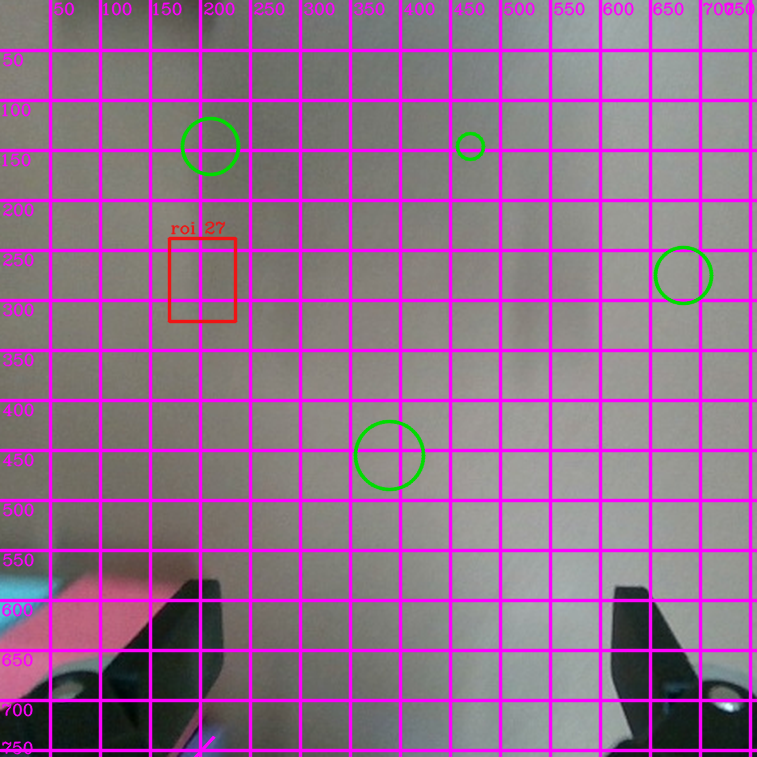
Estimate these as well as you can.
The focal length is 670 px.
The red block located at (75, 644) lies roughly 163 mm from the fingertips.
